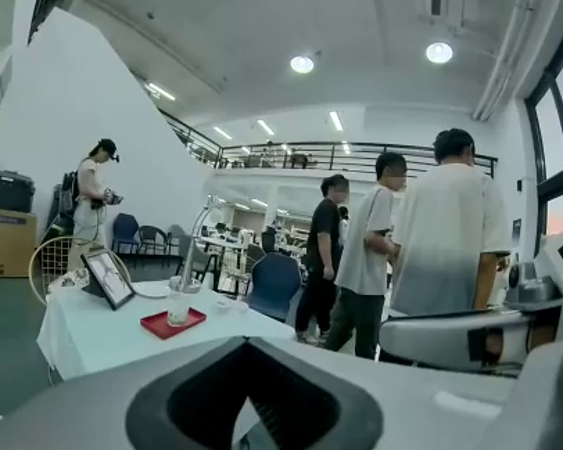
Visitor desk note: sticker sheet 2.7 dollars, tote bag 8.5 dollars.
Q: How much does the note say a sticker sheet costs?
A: 2.7 dollars
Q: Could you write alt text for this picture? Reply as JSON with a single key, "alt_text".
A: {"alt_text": "Wide-angle view of a bright indoor workspace with a cloth-covered table, a red tray, a framed picture and several people standing around."}
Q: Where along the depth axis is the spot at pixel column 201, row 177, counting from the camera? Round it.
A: 13 ft
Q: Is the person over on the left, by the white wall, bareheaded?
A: No, that person is wearing a dark cap.
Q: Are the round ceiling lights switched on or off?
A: The round ceiling lights are switched on.
